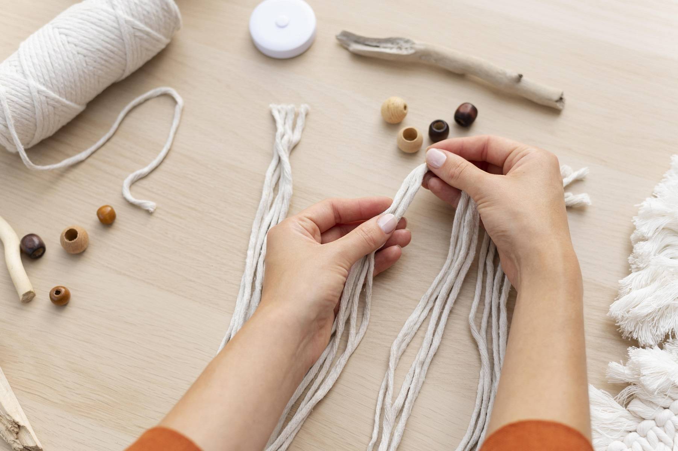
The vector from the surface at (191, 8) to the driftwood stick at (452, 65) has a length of 23.3cm.
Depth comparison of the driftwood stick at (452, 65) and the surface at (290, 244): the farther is the driftwood stick at (452, 65).
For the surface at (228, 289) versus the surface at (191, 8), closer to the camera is the surface at (228, 289).
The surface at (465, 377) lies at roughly 46.3cm from the camera.
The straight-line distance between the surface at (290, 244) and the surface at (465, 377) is 15.5cm.
